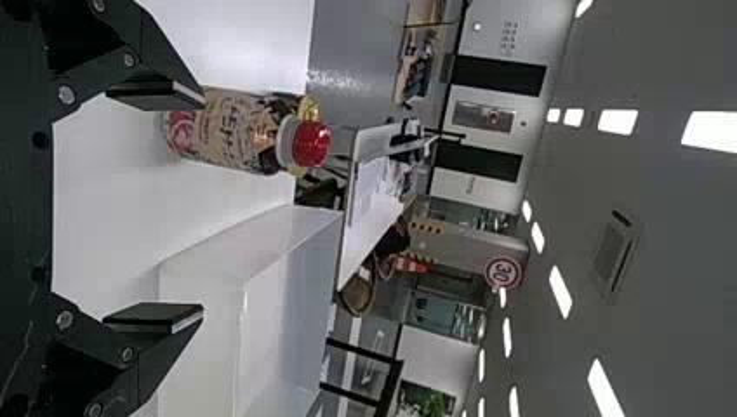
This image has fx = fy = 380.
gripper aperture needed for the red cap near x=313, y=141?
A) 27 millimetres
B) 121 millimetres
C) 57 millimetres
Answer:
A) 27 millimetres
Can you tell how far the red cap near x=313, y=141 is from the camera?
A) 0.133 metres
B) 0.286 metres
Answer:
B) 0.286 metres
